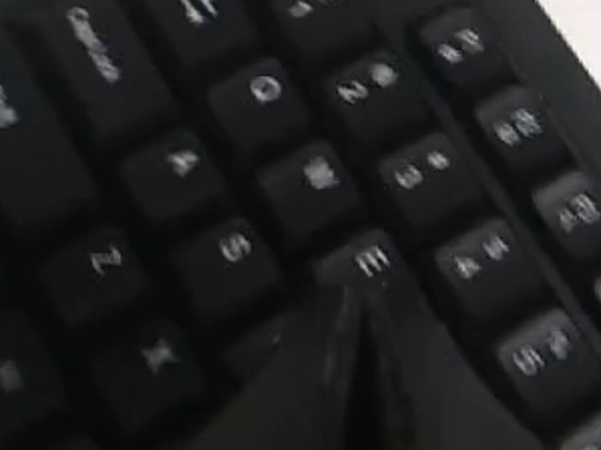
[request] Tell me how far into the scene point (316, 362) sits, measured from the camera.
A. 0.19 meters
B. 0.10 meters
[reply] B
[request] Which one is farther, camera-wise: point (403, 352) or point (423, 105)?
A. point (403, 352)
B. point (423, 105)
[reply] B
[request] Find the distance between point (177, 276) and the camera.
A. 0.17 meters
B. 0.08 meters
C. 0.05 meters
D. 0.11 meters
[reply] A
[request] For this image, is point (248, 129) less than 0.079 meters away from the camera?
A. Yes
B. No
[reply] B
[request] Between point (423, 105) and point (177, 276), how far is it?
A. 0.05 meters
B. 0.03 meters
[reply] A
